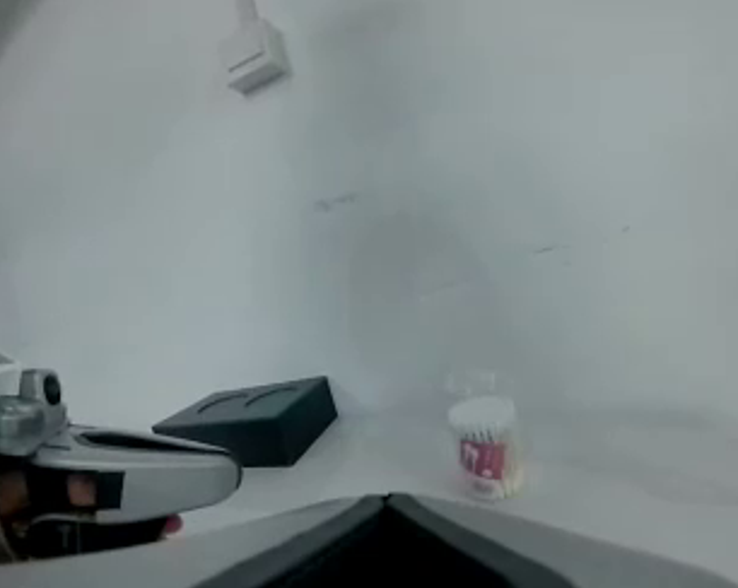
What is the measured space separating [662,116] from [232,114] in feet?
2.041

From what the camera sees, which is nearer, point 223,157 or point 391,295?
point 391,295

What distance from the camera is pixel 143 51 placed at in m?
0.598

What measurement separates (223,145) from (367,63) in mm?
263

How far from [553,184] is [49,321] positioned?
114.3 centimetres

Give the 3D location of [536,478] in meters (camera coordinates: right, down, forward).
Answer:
(0.144, 0.159, 0.274)

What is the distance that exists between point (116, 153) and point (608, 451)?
92.0 centimetres

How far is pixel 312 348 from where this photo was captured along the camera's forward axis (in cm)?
54.3

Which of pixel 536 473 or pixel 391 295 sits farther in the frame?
pixel 391 295

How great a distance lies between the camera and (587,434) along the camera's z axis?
1.021ft

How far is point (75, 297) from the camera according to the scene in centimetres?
72.6

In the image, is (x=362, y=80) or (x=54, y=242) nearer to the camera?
(x=362, y=80)

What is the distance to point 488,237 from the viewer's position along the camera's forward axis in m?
0.451

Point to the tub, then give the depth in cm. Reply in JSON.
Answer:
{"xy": [483, 442], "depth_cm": 25.2}

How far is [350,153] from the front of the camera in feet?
1.623

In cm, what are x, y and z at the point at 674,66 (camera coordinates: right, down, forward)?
(39.2, -30.5, 34.6)

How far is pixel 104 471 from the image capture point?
127 millimetres

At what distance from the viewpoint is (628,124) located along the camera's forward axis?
0.378 m
